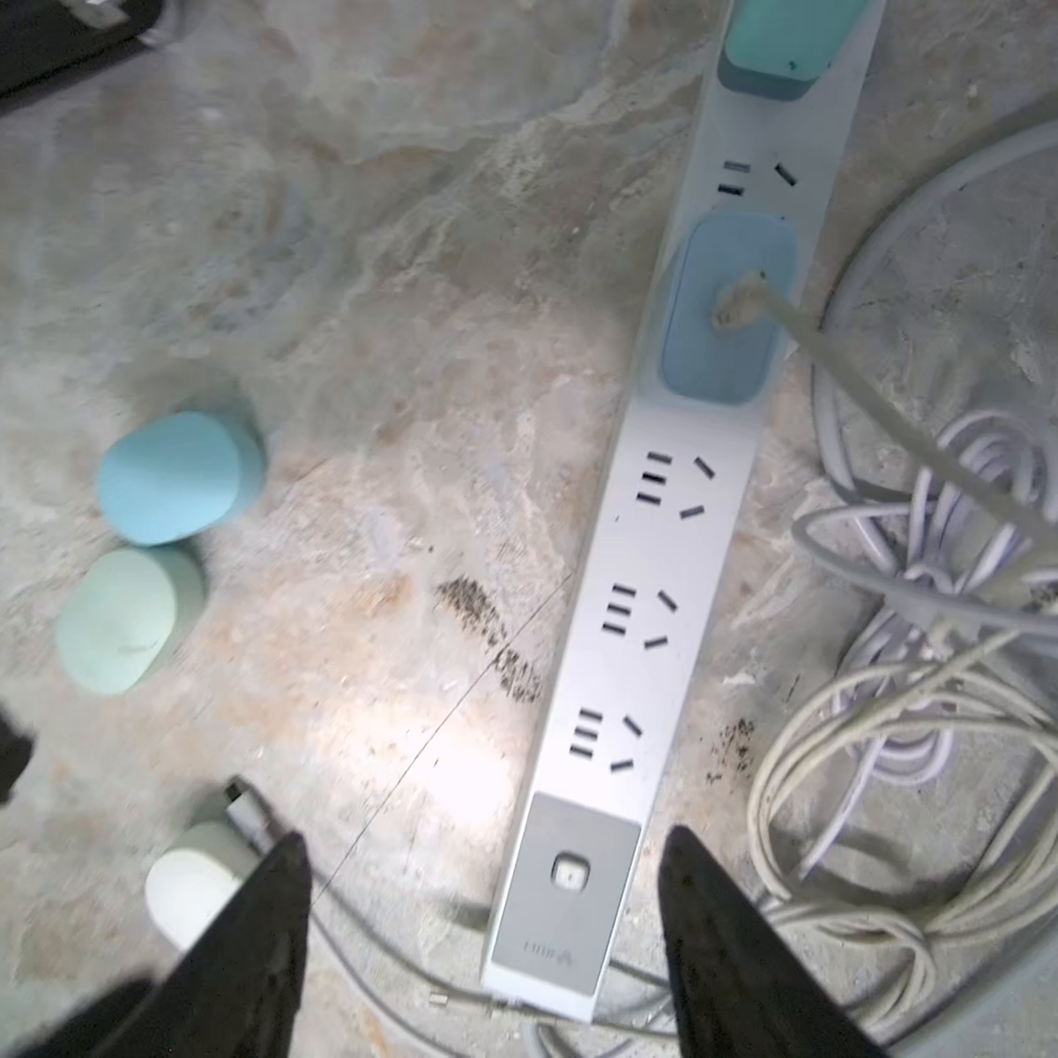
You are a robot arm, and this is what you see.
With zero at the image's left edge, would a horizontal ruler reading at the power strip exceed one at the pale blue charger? Yes
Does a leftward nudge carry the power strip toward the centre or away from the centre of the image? Toward the centre
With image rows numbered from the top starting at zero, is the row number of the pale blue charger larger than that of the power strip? Yes
